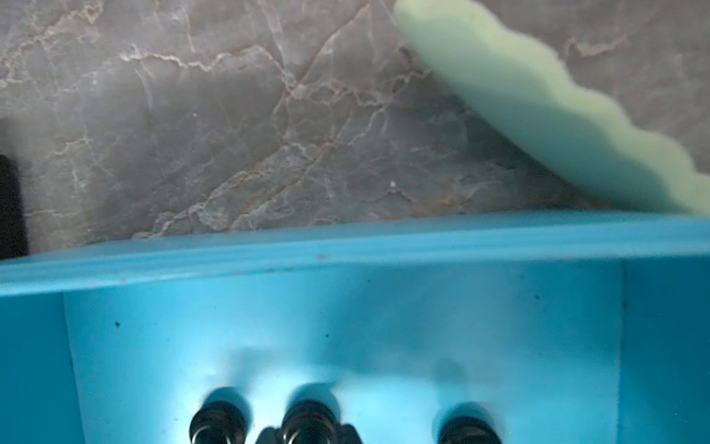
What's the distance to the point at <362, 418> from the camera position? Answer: The point at <362, 418> sits about 0.11m away.
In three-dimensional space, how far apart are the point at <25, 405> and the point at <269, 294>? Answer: The distance is about 0.08m.
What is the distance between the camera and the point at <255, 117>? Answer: The camera is 0.11m from the point at <255, 117>.
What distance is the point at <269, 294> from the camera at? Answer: The point at <269, 294> sits about 0.11m away.
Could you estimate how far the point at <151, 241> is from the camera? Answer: 0.11m, roughly.
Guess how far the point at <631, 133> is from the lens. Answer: Somewhere near 0.08m.
